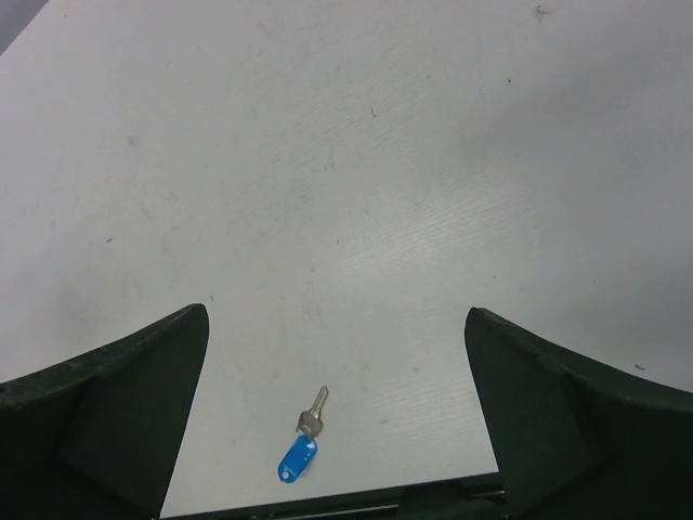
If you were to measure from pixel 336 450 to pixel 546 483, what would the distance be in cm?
33.4

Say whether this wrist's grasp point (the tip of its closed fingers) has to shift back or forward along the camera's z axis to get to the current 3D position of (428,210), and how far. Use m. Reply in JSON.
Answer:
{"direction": "forward", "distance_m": 0.200}

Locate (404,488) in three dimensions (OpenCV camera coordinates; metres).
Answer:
(0.052, 0.198, 0.366)

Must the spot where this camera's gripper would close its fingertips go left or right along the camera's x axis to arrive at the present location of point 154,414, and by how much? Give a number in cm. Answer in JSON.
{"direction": "left", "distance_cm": 4.4}

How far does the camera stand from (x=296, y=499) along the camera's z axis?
417mm

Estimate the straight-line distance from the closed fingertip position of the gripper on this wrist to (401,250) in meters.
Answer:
0.219

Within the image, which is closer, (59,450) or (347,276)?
(59,450)

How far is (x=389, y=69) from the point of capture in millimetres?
361

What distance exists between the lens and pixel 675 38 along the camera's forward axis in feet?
0.896

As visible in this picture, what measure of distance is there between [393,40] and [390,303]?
0.223 metres

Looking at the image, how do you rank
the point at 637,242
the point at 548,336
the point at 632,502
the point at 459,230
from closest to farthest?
the point at 632,502 → the point at 637,242 → the point at 548,336 → the point at 459,230

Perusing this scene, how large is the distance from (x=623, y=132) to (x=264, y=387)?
37.4 cm

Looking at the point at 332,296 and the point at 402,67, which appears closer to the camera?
the point at 402,67

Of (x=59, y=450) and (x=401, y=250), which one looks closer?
(x=59, y=450)

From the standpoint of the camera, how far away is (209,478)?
46.8cm

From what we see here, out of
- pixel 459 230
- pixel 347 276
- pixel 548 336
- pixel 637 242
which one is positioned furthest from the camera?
pixel 347 276

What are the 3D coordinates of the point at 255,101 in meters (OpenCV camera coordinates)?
(-0.089, -0.157, 0.424)

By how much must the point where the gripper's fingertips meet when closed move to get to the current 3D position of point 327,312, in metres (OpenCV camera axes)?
(-0.012, 0.031, 0.245)

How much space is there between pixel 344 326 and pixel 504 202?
17.2 cm

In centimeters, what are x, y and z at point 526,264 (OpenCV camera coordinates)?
(13.6, 0.5, 31.7)

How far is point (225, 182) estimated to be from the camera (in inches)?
17.46

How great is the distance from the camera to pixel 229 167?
0.441 metres

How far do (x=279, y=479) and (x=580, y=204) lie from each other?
1.170ft

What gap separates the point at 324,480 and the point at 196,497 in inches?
7.01

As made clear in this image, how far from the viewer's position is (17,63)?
24.03 inches

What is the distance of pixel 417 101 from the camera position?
350mm

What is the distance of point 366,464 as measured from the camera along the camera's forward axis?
382mm
